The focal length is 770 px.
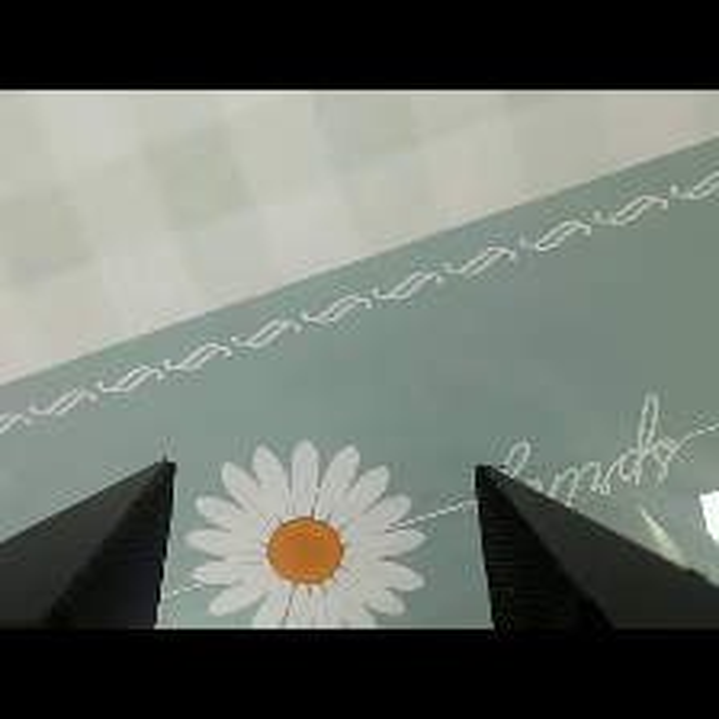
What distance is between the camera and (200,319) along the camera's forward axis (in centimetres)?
36.0

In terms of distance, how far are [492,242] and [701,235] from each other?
9.4 cm

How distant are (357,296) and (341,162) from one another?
61 mm

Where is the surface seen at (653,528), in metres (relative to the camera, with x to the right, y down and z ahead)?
(0.159, 0.078, 0.385)

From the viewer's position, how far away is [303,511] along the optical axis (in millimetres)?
385

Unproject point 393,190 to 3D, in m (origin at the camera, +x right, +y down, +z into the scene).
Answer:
(0.026, -0.081, 0.344)

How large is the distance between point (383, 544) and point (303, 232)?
16.0cm

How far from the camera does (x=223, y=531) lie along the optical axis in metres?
0.39

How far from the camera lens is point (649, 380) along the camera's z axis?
36.5 centimetres

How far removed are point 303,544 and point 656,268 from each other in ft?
0.70

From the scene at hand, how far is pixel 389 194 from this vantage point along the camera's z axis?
0.34 m

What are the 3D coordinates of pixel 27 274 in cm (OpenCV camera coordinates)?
(-14.1, -4.5, 35.4)

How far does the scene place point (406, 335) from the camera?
0.36 meters

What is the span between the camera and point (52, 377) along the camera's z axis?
0.37 m

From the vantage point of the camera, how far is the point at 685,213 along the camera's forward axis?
1.131 ft

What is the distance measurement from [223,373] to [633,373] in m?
0.19

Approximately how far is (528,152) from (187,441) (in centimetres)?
20.7

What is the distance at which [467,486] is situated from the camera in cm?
38.0
